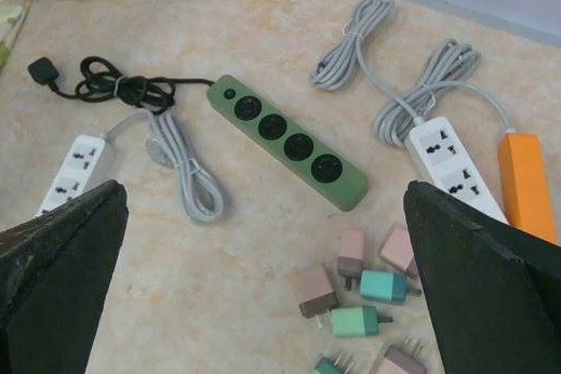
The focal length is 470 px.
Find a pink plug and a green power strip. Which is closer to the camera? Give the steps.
Pink plug: at (352, 236), depth ≈ 50.5 cm
Green power strip: at (323, 169), depth ≈ 55.8 cm
Comparison: 50.5 < 55.8
Closer to the camera: pink plug
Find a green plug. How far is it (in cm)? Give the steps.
Position in the image: (356, 320)
Opposite edges: (331, 321), (391, 321)
Apparent size = 391 - 331 = 60 px
Real size ≈ 6.3 cm
Distance from the camera = focal length * real size / apparent size = 470 * 6.3 / 60 = 49.4 cm
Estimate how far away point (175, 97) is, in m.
0.679
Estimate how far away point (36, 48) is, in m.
0.774
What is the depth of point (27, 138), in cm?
68.8
